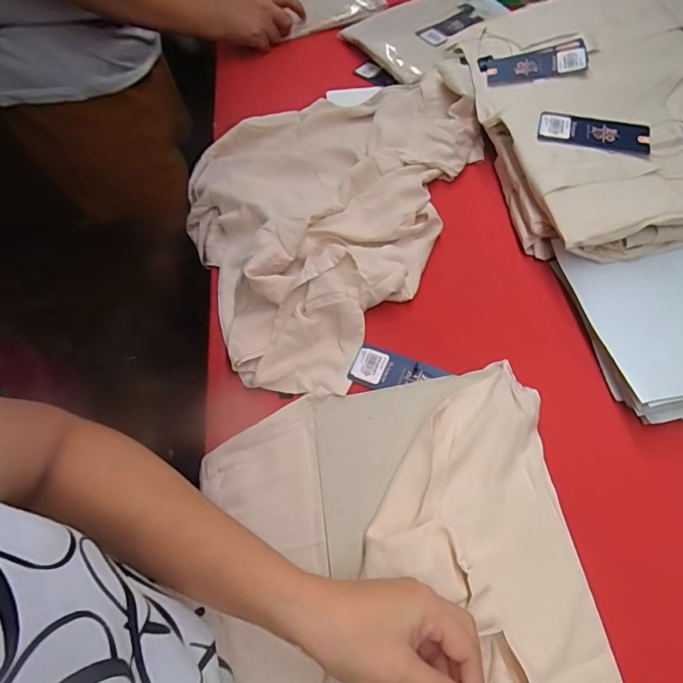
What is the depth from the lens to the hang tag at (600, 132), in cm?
51.5
